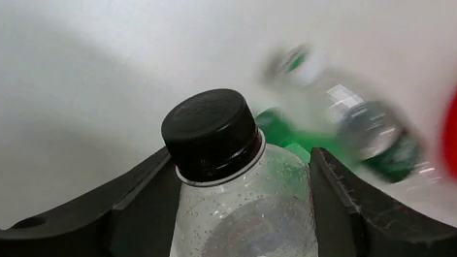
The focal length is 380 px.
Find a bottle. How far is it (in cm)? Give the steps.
Location: (337, 101)
Endpoints: (337, 139), (371, 90)
Span in pixels = √((371 - 337)² + (139 - 90)²) = 60 px
Real span ≈ 5.2 cm
Depth = focal length × real span / span in pixels = 380 × 5.2 / 60 = 32.9 cm
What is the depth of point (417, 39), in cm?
41.3
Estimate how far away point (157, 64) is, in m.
0.27
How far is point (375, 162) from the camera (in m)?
0.35
